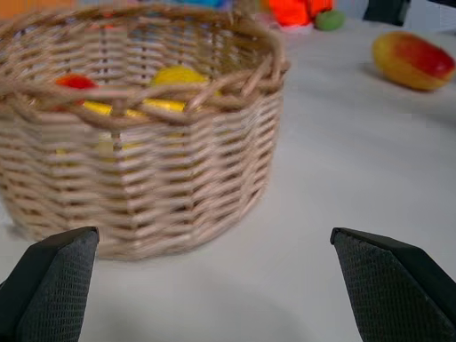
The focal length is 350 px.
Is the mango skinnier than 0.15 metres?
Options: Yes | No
Yes
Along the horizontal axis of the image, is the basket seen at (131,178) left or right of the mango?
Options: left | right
left
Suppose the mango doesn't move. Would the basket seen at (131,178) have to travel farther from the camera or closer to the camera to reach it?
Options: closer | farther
farther
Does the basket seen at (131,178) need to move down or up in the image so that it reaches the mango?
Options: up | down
up
